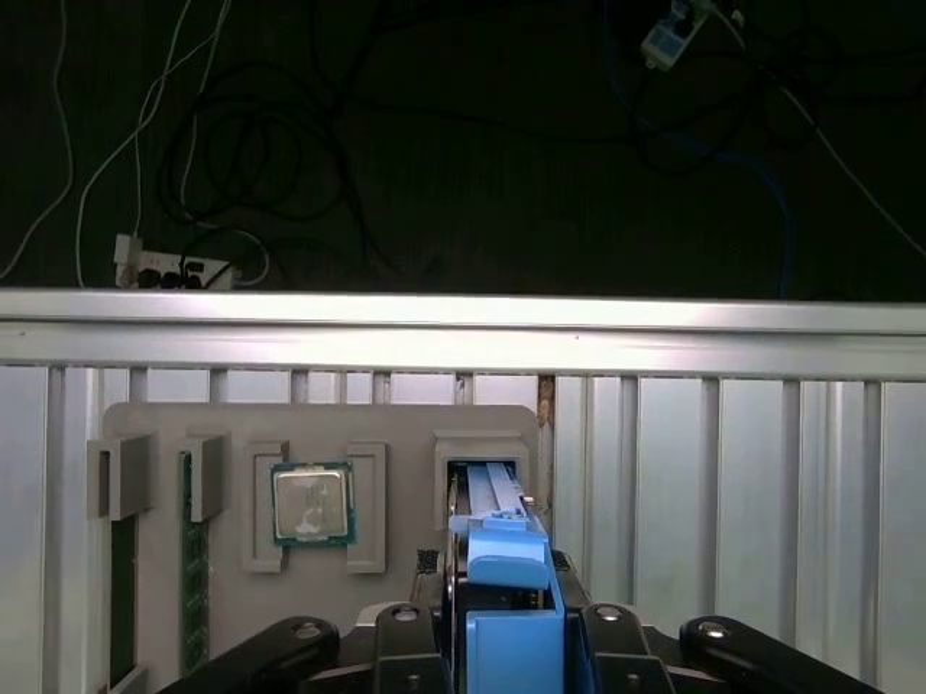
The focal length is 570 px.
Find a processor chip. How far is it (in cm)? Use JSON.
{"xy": [313, 495], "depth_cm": 25.6}
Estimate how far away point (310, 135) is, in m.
1.10
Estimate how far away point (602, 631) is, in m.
0.10
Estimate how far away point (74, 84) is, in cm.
111.4
